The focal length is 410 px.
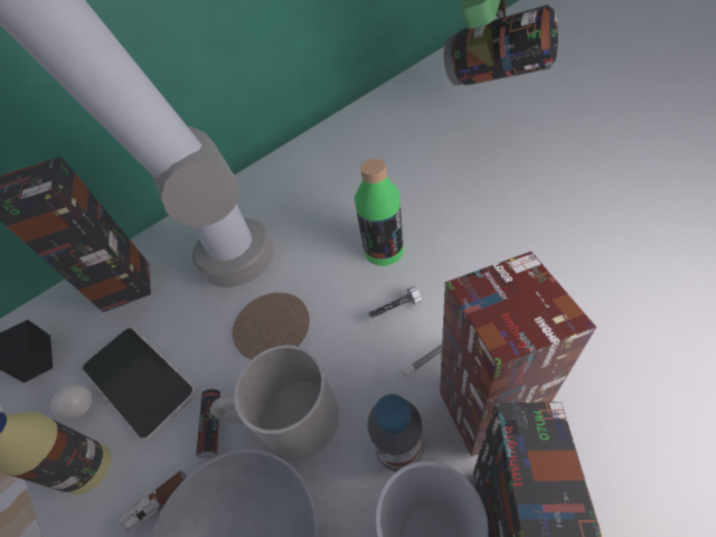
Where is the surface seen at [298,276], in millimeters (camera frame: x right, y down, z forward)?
(-86, 12, 590)

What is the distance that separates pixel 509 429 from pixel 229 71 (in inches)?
30.14

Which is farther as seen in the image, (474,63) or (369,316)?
(474,63)

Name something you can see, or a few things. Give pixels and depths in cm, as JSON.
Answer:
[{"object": "bolt", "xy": [398, 302], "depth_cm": 52.0}, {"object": "block", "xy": [25, 351], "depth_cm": 51.3}, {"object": "battery", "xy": [151, 502], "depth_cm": 40.7}, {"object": "coaster", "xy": [270, 323], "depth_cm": 54.0}]

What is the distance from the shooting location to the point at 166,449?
1.499ft

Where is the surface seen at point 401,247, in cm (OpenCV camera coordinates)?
(6.0, -2.9, 57.3)

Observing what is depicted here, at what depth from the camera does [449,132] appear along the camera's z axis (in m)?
0.763

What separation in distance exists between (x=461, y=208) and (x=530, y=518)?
18.64 inches

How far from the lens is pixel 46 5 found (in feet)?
1.063

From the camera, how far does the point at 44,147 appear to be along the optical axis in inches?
24.68

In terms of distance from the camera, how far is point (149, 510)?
405 millimetres

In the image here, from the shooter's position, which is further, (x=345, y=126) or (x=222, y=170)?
(x=345, y=126)

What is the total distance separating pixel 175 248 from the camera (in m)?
0.662

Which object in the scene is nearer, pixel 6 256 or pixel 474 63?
pixel 474 63

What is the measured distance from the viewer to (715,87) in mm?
740

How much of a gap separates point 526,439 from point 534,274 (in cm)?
11.0

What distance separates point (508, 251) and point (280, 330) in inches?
12.93

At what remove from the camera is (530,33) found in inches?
21.90
